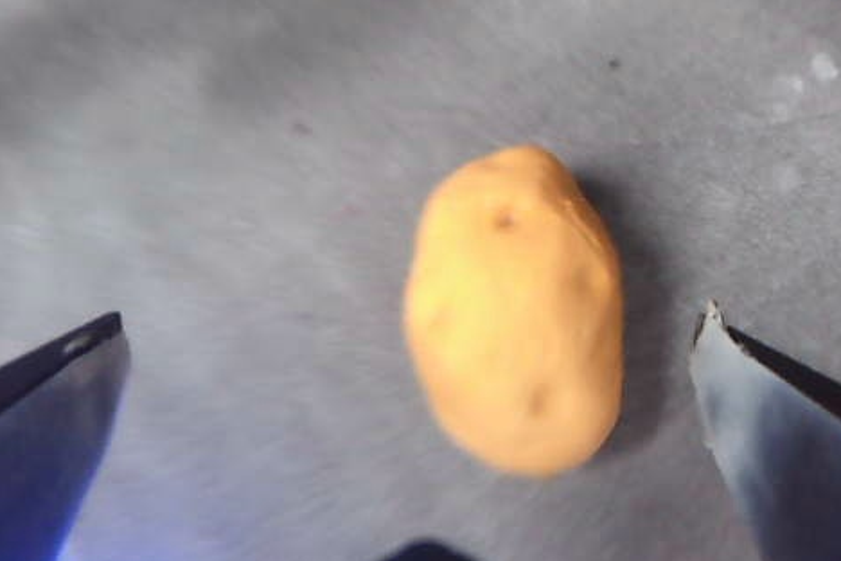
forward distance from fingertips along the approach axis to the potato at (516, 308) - 7.0 cm.
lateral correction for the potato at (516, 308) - Right.
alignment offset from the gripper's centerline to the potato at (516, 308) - Right 2.7 cm; down 3.6 cm.
